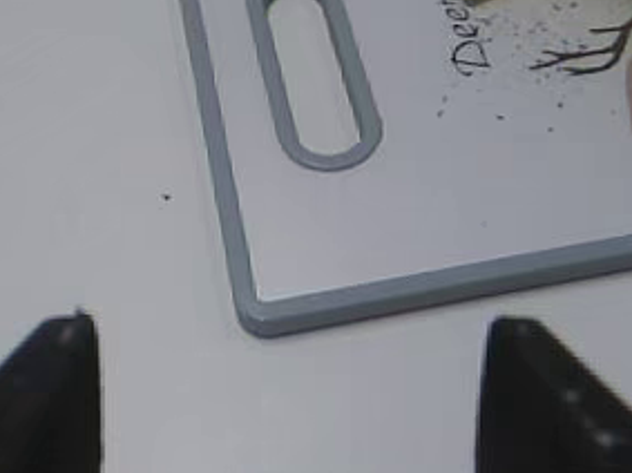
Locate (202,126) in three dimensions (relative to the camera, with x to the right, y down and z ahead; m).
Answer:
(-0.045, -0.043, 0.428)

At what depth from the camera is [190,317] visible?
38.6cm

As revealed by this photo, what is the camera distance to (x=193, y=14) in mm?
459

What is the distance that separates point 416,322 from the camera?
1.261ft

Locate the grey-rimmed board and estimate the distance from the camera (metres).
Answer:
(219,143), 0.420 metres

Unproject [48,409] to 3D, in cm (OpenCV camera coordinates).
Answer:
(-2.3, 1.5, 9.7)

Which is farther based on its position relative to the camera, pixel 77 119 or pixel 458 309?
pixel 77 119

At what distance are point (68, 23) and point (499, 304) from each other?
0.714ft

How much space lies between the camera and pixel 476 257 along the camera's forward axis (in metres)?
0.39

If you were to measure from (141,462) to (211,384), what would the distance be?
3.3cm

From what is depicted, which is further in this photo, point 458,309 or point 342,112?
point 342,112

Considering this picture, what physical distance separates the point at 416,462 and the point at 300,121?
0.14 metres

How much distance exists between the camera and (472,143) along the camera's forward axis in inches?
16.37

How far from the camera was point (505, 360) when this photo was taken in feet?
0.36

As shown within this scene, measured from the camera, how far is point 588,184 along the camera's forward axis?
405 mm

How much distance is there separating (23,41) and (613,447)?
405mm

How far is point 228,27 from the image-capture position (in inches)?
17.79

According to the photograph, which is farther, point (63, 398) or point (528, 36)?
point (528, 36)
